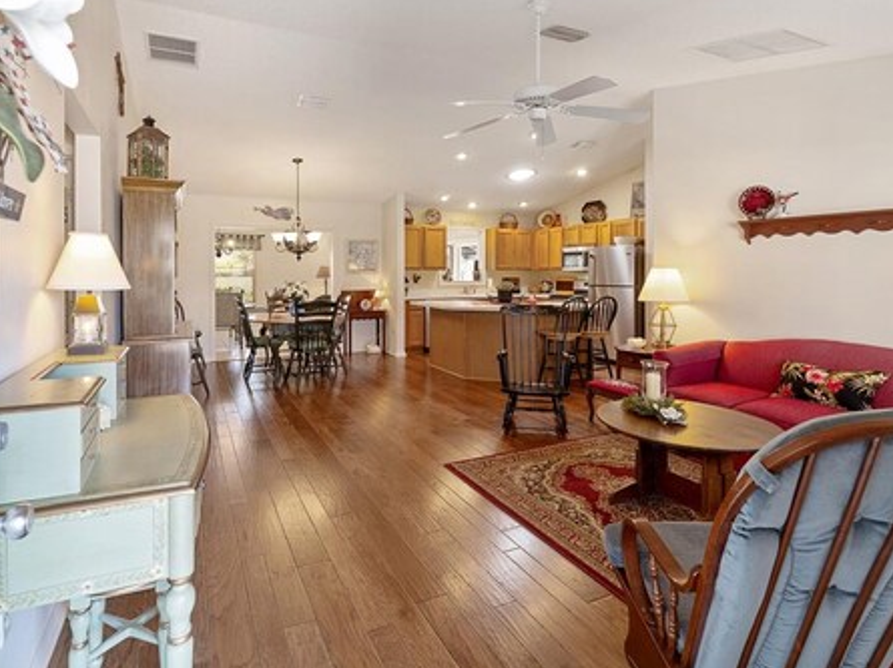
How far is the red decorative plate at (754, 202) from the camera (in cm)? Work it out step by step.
Opposite edges: (736, 202), (777, 202)
Real span: about 32.1 cm
Span in the image = 777 - 736 = 41 px
Focal length: about 490 px
Depth = focal length * real span / span in the image = 490 * 32.1 / 41 = 383.6 cm
